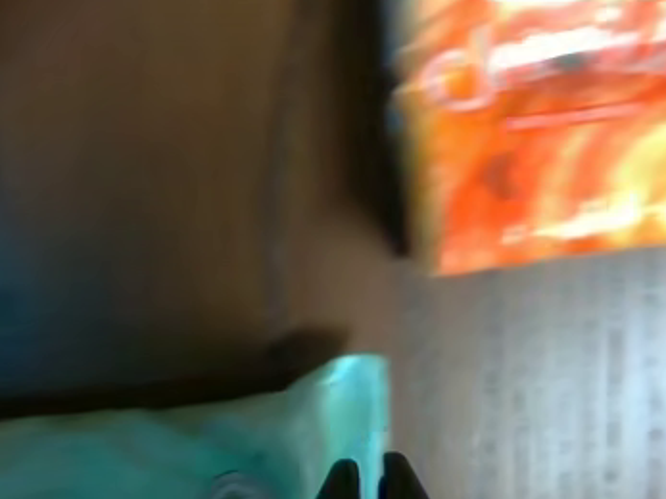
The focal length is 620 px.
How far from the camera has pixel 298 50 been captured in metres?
0.122

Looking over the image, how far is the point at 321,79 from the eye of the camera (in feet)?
0.403

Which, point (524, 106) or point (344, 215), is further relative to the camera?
point (344, 215)

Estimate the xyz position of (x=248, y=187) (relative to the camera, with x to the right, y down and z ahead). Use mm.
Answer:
(-16, -12, 124)

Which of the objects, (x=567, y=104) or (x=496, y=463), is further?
(x=496, y=463)

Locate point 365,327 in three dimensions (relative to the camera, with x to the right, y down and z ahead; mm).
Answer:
(7, 16, 127)

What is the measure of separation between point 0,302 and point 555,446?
11.8 cm

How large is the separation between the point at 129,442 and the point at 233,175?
55mm

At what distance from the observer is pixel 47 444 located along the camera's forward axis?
0.116 metres

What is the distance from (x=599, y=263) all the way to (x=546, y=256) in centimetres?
3.2

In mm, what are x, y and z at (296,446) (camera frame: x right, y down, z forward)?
(-7, 37, 117)

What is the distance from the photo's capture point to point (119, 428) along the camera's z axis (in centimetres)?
11.8

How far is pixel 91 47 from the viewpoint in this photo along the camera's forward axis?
12.1cm

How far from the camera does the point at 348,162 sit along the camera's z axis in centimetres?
12.4

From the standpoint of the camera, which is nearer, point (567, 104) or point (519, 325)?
point (567, 104)

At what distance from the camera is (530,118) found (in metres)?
0.101

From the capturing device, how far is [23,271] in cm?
12.4

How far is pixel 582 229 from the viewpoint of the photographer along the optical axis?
0.102m

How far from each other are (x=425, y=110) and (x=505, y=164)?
16 mm

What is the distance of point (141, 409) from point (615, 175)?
0.325 ft
